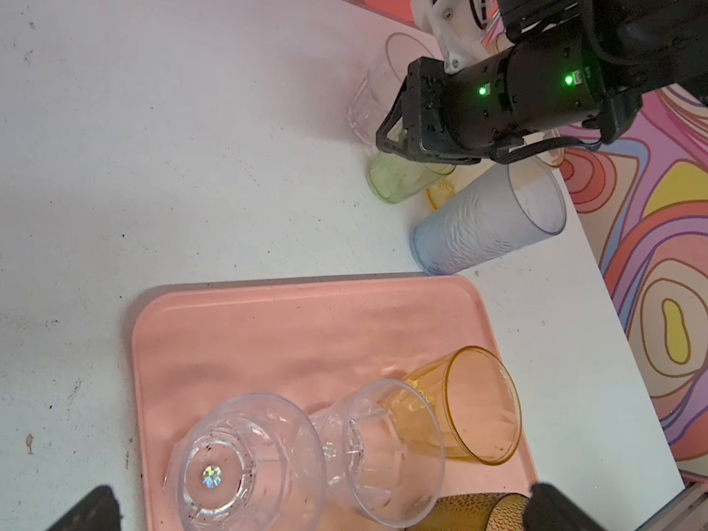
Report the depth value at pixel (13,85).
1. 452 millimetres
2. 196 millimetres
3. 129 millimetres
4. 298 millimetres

4

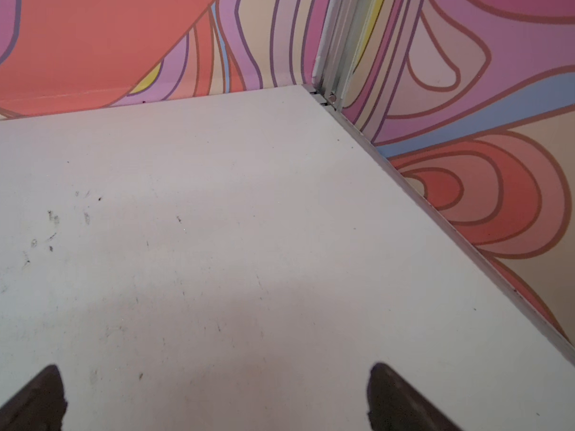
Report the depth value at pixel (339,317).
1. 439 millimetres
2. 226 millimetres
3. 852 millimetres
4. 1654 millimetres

2

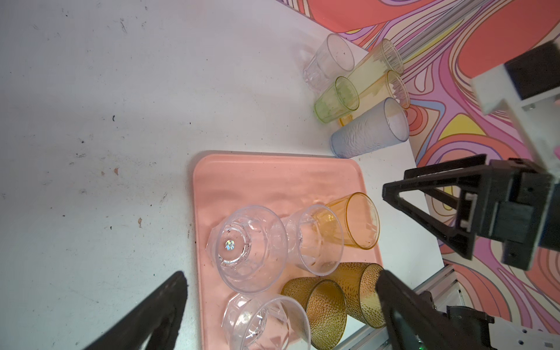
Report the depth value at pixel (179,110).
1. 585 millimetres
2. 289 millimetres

2

